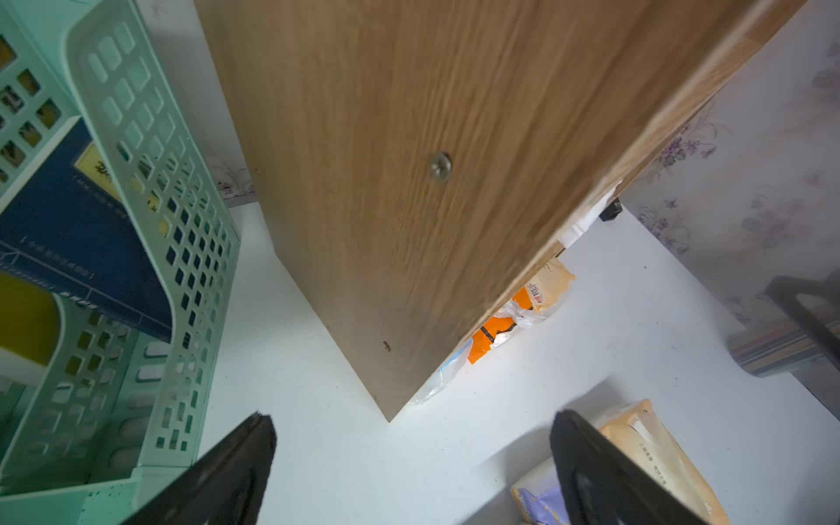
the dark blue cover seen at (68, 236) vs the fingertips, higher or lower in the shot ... higher
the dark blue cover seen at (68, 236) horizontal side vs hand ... left
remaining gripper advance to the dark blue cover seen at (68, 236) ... 14.6cm
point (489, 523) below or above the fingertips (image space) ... below
